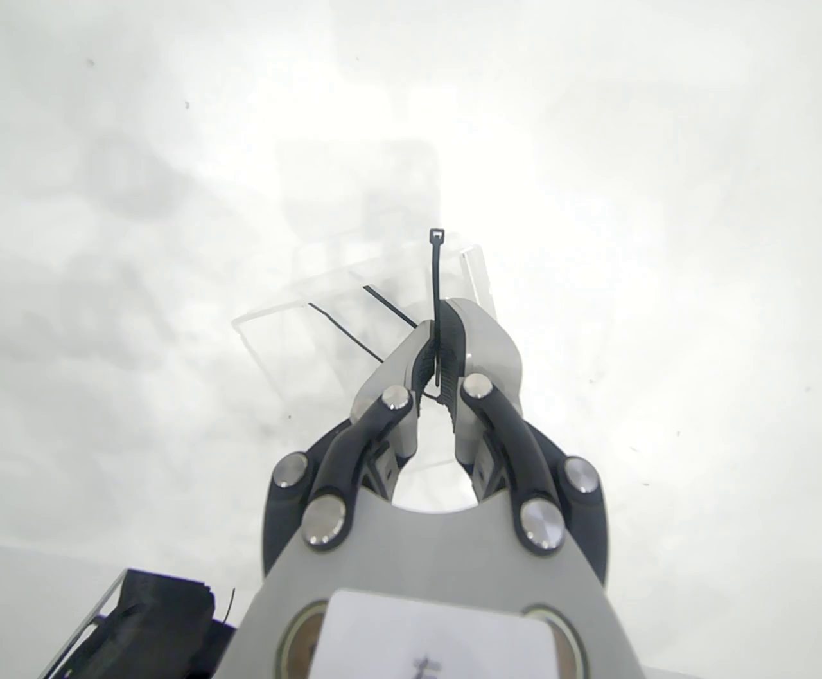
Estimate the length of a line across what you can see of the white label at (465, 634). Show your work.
Real span: about 3.8 cm
Edges: (320, 634), (551, 634)
Span in the image = 551 - 320 = 231 px
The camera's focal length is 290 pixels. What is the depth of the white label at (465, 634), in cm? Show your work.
Distance from the camera = focal length * real span / span in the image = 290 * 3.8 / 231 = 4.8 cm
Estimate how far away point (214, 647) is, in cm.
66.2
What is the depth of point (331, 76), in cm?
11.0
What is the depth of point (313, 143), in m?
0.117
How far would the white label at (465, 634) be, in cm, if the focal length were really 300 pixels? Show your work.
Distance from the camera = focal length * real span / span in the image = 300 * 3.8 / 231 = 4.9 cm
